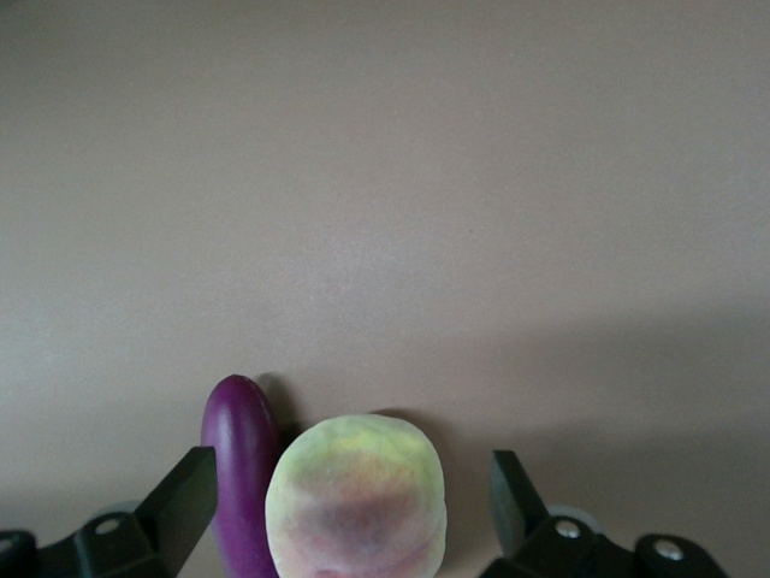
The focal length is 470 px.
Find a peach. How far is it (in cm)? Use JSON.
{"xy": [354, 505], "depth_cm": 16.5}
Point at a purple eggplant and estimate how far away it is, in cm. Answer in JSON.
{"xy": [238, 420], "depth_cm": 21.2}
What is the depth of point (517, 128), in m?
0.22
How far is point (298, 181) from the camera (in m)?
0.24
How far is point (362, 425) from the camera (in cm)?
18.9
